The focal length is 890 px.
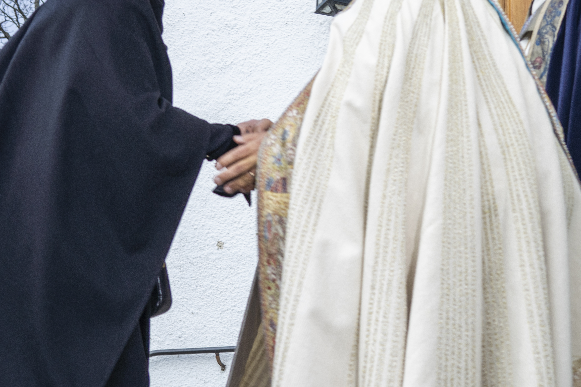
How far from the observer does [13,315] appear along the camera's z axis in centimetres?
181

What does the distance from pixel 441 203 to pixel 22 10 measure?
1697 cm

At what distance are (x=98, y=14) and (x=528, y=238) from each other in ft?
3.32

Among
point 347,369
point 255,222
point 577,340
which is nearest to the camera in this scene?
point 347,369

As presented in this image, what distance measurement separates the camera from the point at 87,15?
1909mm

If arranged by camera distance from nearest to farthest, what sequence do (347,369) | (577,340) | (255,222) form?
(347,369), (577,340), (255,222)

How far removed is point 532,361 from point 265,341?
59 cm

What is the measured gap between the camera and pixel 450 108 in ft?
5.24

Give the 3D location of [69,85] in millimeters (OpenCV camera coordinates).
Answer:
(-453, -222, 1833)

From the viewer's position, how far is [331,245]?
59.3 inches

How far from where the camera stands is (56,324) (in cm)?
176

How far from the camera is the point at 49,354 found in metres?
1.75

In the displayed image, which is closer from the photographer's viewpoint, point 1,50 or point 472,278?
point 472,278

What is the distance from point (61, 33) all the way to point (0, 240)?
459 millimetres

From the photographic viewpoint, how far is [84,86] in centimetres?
184

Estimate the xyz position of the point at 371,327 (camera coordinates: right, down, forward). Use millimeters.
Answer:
(133, 219, 1471)

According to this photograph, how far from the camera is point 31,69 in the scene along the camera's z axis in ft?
6.33

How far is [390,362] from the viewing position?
1452 mm

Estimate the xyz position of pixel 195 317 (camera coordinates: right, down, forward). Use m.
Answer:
(-0.57, 0.75, 5.48)

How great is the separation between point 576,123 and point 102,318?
1.33 m

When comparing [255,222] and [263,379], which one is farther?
[255,222]

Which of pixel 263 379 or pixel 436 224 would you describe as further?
pixel 263 379

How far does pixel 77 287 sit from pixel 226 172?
1.43ft
